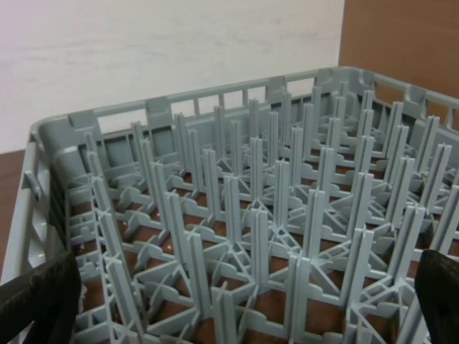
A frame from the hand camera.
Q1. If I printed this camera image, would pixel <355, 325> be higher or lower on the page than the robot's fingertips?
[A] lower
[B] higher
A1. A

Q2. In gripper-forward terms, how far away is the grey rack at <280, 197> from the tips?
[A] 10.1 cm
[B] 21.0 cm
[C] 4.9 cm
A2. B

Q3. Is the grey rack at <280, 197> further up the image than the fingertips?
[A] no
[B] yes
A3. B

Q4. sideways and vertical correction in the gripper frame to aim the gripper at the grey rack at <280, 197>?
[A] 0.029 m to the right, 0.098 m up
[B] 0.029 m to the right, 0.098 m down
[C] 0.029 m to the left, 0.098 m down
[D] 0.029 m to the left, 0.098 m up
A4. B

